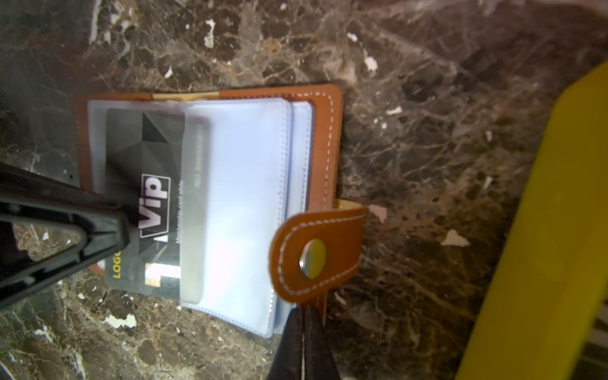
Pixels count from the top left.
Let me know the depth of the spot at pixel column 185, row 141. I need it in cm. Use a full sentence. Looking through the camera, the spot at pixel column 185, row 141 is about 9.8 cm away.
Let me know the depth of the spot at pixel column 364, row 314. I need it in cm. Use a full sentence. Looking through the camera, the spot at pixel column 364, row 314 is about 9.2 cm away.
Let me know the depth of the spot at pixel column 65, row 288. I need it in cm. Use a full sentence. Looking through the camera, the spot at pixel column 65, row 288 is about 16.4 cm away.
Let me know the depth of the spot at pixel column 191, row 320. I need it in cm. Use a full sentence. Looking through the camera, the spot at pixel column 191, row 320 is about 12.4 cm away.
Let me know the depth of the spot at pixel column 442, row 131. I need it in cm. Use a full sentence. Looking through the camera, the spot at pixel column 442, row 131 is about 7.8 cm away.
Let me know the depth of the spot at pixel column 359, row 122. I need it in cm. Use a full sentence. Looking through the camera, the spot at pixel column 359, row 122 is about 8.7 cm away.
